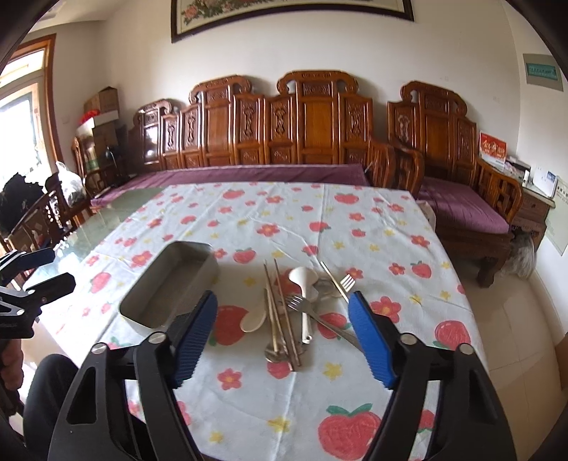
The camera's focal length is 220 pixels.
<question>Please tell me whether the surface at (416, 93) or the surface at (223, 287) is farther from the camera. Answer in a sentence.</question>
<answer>Checking the surface at (416, 93) against the surface at (223, 287), the farther from the camera turns out to be the surface at (416, 93).</answer>
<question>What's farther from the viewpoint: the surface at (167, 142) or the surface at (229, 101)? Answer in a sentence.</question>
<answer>Comparing the surface at (167, 142) with the surface at (229, 101), the object at greater depth is the surface at (167, 142).</answer>
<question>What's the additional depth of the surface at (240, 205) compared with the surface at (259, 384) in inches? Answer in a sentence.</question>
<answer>The distance from the camera to the surface at (240, 205) minus the distance to the surface at (259, 384) comes out to 16.5 inches.</answer>
